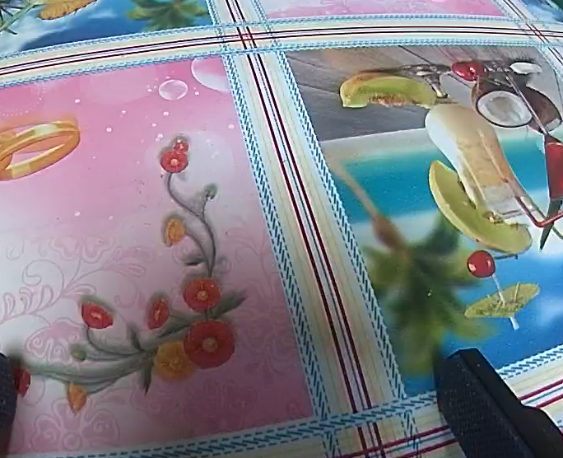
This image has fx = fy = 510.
> Estimate how far from the lens the spot at (553, 63) is. Give it in centimetres. Use a full sentence.
The distance between the camera and the spot at (553, 63) comes out to 20.0 centimetres.
> Find the difference in distance from the camera, the spot at (468, 89) versus the spot at (193, 307). Give it in centimetres. Use a full sentence.
Relative to the spot at (193, 307), the spot at (468, 89) is further back by 5.8 centimetres.
> Which is at a greater distance from the camera, the spot at (503, 360) or the spot at (328, 16)? Use a full sentence.
Between the spot at (503, 360) and the spot at (328, 16), the object deeper in the scene is the spot at (328, 16).
> If you stretched a string from the spot at (328, 16) straight to the spot at (503, 360), how long would it be in centimetres? Use a full sentence.
Measured point to point, the spot at (328, 16) and the spot at (503, 360) are 14.8 centimetres apart.
> Can you tell how far the spot at (16, 163) is from the camera in centimetres? Use a full sentence.
The spot at (16, 163) sits 14.1 centimetres from the camera.
> Please report the distance between the lens and the spot at (89, 164). Give it in centimetres. Use a full sentence.
The spot at (89, 164) lies at roughly 14.4 centimetres from the camera.
> Estimate the distance that separates the spot at (16, 163) and the spot at (193, 307). Give it in centimetres. Use a full sentence.
A straight line from the spot at (16, 163) to the spot at (193, 307) would be 7.5 centimetres long.
